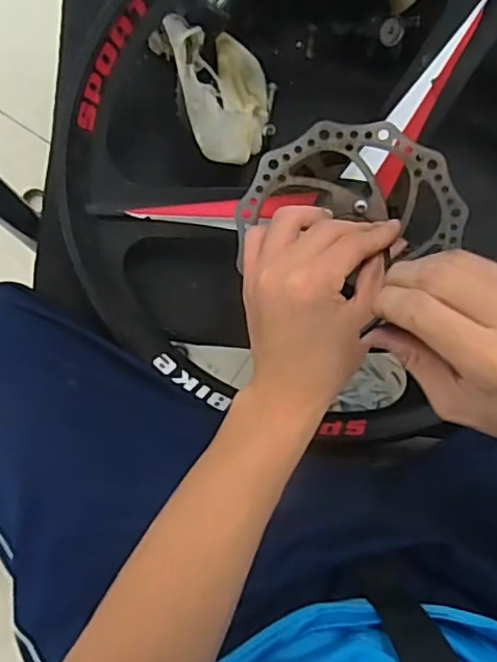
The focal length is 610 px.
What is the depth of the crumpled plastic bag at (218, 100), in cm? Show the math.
Opposite edges: (182, 17), (221, 164)
Actual size ≈ 12.0 cm
Apparent size = √((221 − 182)² + (164 − 17)²) = 152 px
Depth = focal length × actual size ÷ apparent size = 610 × 12.0 ÷ 152 = 48.2 cm
